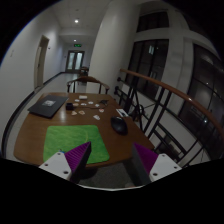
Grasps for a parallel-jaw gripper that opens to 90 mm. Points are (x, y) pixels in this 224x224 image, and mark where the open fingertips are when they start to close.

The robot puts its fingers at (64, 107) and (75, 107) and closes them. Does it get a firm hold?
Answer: Yes

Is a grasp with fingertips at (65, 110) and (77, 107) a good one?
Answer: No

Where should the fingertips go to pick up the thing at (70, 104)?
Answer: [[63, 108], [75, 107]]

